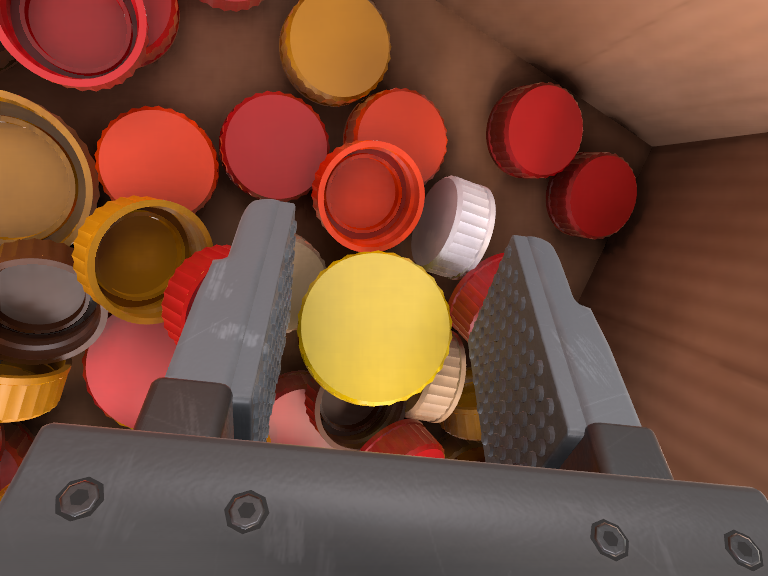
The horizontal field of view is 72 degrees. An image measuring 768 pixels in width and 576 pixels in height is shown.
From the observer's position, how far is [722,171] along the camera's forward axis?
0.166m

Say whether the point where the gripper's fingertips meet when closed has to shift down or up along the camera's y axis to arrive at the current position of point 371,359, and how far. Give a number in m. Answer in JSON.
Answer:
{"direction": "down", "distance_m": 0.021}

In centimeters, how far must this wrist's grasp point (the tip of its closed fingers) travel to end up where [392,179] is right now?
3.8

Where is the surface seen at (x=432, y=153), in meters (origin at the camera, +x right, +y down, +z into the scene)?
(0.015, -0.041, 0.159)

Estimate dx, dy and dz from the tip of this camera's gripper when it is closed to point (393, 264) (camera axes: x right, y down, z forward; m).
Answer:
(0.001, -0.004, 0.016)

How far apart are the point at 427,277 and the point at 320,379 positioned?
41 millimetres

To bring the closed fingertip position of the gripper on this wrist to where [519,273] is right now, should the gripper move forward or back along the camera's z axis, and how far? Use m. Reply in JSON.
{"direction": "back", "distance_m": 0.018}

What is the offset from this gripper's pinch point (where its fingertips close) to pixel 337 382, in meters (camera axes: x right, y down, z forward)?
(-0.014, 0.027, 0.008)

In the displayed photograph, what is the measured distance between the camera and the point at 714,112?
6.34 inches

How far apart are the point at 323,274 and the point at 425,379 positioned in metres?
0.040

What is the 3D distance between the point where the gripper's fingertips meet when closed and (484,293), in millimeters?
33

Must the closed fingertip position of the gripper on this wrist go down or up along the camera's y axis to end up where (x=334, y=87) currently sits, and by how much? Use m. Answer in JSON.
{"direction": "up", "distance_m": 0.053}

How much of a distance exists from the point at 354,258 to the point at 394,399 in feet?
0.131

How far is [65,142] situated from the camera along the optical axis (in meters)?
0.138

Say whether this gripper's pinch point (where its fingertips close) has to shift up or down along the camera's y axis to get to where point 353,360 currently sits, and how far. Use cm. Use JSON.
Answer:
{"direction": "down", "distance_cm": 2.2}

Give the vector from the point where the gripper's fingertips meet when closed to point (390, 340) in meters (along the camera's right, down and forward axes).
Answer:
(0.000, 0.016, 0.012)

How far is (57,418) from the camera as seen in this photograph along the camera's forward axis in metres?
0.154

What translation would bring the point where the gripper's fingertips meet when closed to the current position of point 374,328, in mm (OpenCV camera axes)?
(-4, 13, 12)

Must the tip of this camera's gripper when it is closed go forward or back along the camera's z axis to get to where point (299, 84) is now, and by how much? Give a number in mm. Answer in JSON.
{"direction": "forward", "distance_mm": 19}

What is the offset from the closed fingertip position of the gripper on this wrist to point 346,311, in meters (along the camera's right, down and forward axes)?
(-0.012, 0.009, 0.012)
